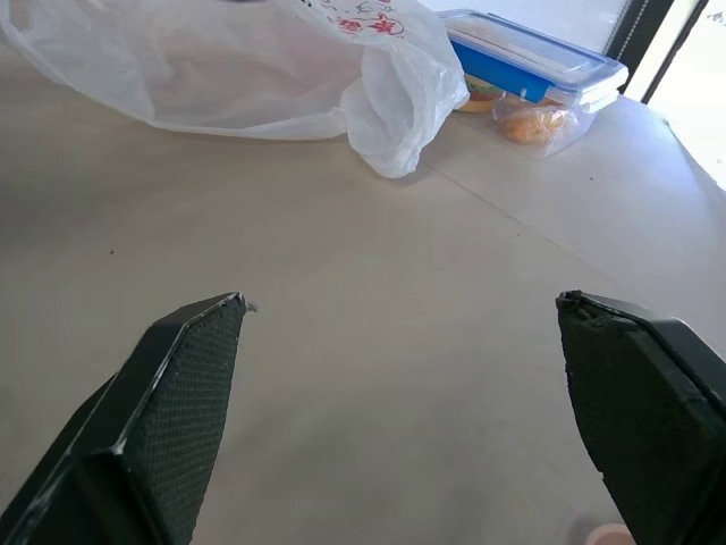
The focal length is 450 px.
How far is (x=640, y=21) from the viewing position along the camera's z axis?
757mm

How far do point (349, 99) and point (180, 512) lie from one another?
1.085 feet

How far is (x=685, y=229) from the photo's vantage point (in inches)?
14.51

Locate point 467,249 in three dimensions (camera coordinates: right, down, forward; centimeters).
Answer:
(7.5, -1.5, 30.5)

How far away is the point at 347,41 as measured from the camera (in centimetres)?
32.4

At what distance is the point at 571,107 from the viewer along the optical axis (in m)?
0.399

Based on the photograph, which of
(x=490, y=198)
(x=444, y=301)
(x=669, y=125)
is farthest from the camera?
(x=669, y=125)

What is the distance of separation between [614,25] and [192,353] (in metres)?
0.966

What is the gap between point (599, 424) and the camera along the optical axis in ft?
0.262

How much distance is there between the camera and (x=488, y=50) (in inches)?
16.44

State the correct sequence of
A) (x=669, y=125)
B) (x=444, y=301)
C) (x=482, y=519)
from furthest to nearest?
(x=669, y=125), (x=444, y=301), (x=482, y=519)

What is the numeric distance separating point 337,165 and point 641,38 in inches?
28.87

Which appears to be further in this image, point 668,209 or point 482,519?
point 668,209

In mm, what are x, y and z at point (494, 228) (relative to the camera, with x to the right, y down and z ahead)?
(100, -31, 328)

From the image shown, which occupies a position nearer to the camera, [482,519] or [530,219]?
[482,519]

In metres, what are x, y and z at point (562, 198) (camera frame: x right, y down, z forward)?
(0.175, -0.062, 0.381)

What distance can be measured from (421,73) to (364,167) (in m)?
0.083

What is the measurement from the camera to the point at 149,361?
6.6cm

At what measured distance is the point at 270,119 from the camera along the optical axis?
0.375m

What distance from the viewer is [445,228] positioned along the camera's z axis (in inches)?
12.54

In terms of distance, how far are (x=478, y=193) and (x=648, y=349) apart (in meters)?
0.310

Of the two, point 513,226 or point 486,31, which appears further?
point 486,31

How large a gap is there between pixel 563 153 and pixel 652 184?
0.087 meters
